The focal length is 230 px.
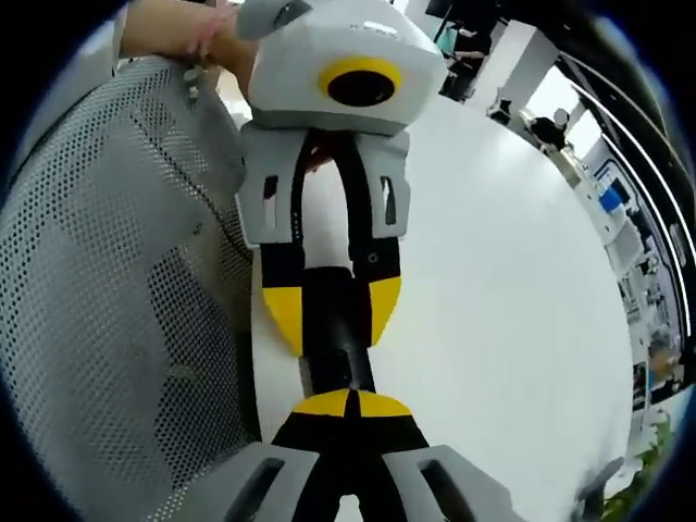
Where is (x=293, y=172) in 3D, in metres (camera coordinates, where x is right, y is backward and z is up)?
(-0.025, -0.094, 0.048)

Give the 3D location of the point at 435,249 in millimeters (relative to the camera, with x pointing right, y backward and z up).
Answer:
(80, -201, 27)

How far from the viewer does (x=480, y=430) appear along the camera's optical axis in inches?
5.34

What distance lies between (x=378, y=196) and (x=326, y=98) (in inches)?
2.19

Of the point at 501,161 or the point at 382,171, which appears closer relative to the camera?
the point at 382,171

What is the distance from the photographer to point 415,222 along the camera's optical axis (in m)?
0.210

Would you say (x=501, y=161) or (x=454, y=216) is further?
(x=501, y=161)

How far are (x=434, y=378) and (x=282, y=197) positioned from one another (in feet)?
0.505

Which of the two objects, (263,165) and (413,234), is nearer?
(263,165)

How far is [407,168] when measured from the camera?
249 millimetres

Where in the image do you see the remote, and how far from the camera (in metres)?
(337, 364), 0.118 metres

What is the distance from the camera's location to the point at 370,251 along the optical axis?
113 mm

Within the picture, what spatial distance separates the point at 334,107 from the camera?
0.219ft

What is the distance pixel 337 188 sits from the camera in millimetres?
206

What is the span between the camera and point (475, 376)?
15.6cm

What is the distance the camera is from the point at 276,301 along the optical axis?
0.106 m

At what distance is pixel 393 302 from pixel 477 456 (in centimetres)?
15.9

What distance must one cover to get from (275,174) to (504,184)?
0.399 meters
